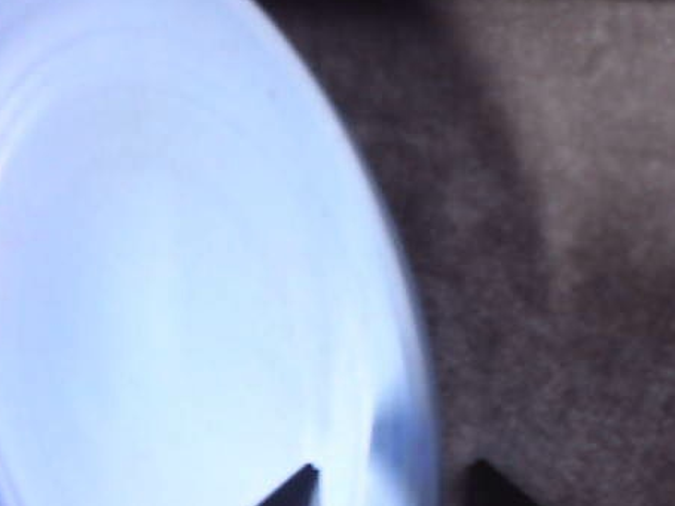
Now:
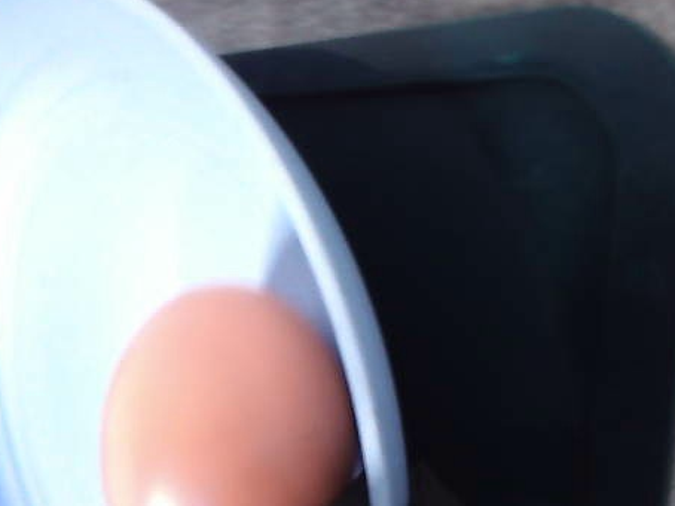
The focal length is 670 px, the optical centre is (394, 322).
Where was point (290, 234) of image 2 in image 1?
out of view
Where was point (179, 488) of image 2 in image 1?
out of view
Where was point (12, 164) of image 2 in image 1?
out of view
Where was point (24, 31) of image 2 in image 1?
out of view
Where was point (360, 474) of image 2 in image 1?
on the gripper
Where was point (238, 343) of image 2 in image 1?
out of view
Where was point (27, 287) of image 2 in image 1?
out of view
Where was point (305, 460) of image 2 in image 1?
out of view
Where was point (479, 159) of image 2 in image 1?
out of view
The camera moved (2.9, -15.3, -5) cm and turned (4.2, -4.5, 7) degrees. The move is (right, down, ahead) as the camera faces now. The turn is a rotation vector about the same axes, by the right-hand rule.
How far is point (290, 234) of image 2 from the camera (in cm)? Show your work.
Match in image 1: out of view, so can't triangulate
Depth by eye: about 12.5 cm
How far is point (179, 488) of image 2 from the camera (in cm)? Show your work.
Match in image 1: out of view, so can't triangulate
Depth by eye: about 10.1 cm
